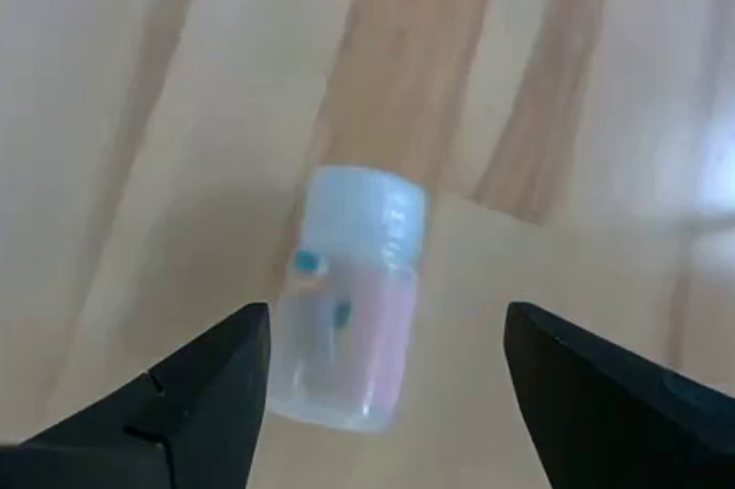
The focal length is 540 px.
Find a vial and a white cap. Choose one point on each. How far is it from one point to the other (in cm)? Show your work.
Vial: at (343, 376), depth: about 12.7 cm
White cap: at (364, 211), depth: about 13.4 cm
Difference across the image: about 4.0 cm
Depth difference = 13.4 - 12.7 = 0.7 cm
Total distance = sqrt(difference across the image^2 + depth difference^2) = sqrt(4.0^2 + 0.7^2) = 4.1 cm
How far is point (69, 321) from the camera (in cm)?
12.9
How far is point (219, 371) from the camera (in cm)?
7.4
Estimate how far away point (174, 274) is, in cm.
13.8
